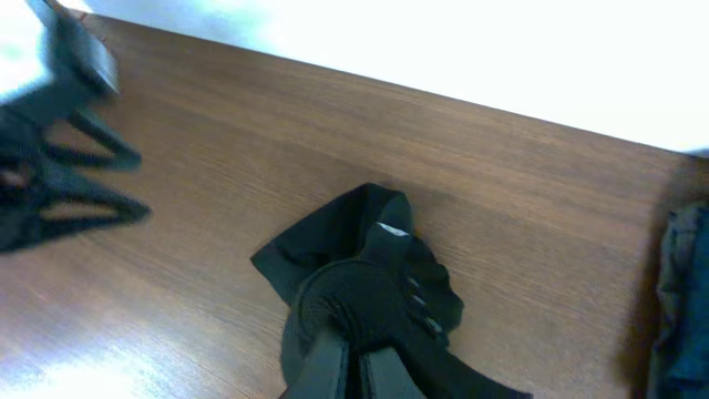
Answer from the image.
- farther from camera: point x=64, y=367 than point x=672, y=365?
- Yes
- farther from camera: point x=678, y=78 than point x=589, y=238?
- No
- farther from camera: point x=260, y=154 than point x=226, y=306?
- Yes
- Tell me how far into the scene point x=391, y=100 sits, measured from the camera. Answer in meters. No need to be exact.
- The camera is 0.56 m from point x=391, y=100.
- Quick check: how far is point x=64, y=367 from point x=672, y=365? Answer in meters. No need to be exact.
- ~0.73 m
